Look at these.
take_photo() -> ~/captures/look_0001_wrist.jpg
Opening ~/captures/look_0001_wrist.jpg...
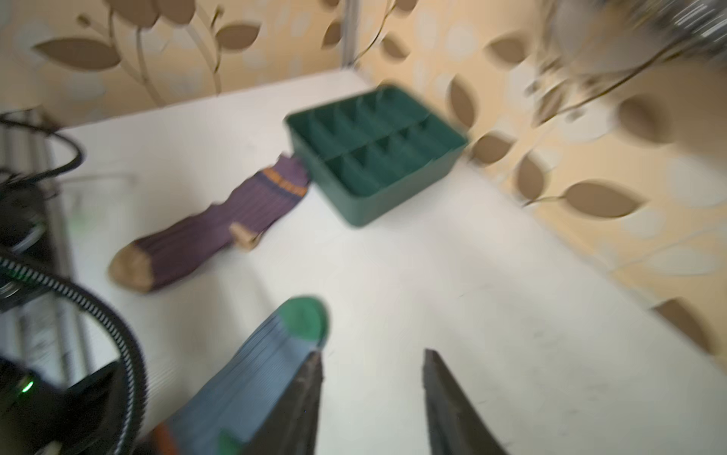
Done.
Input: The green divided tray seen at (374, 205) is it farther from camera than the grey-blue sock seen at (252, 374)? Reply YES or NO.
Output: YES
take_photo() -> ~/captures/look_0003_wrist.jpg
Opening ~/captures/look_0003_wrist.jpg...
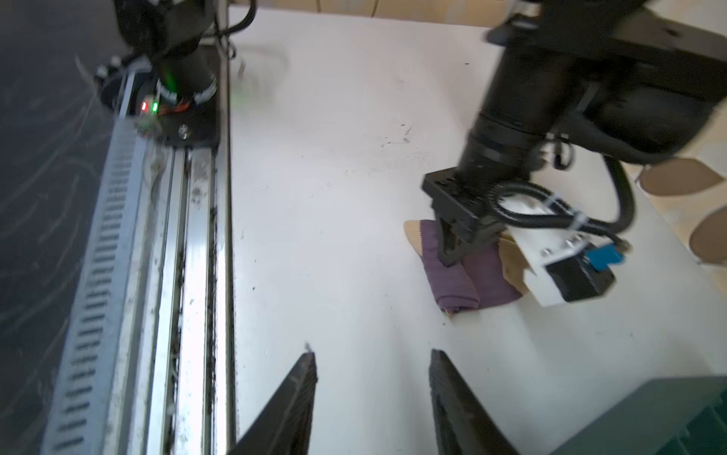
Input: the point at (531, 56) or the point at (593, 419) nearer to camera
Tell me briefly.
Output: Pretty sure it's the point at (531, 56).
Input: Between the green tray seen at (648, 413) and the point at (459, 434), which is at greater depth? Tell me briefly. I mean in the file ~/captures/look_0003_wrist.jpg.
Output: Looks like the green tray seen at (648, 413).
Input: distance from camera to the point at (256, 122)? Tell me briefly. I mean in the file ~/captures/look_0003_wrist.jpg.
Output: The camera is 0.38 m from the point at (256, 122).
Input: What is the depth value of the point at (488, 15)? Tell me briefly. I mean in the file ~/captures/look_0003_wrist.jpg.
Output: I'd estimate 0.71 m.
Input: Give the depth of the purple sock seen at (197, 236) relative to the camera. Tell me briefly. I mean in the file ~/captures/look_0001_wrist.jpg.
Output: Around 0.38 m.
